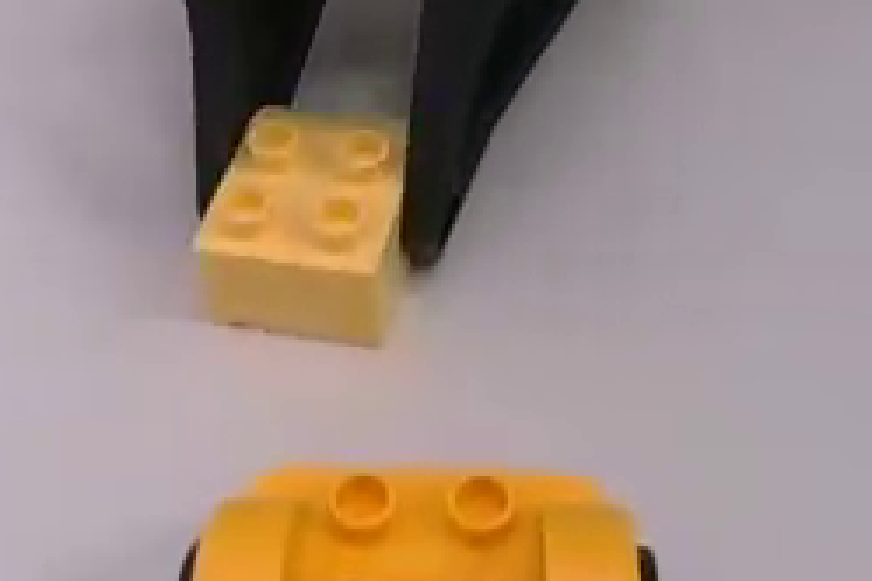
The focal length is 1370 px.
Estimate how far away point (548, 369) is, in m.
0.227
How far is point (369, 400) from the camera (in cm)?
22.5
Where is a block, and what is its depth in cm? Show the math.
Position in the image: (295, 243)
Edge pixels: (289, 331), (318, 115)
Size in pixels = √((318 − 289)² + (331 − 115)²) = 218 px
Actual size ≈ 3.8 cm
Depth = focal length × actual size / size in pixels = 1370 × 3.8 / 218 = 23.9 cm
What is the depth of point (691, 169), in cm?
25.9
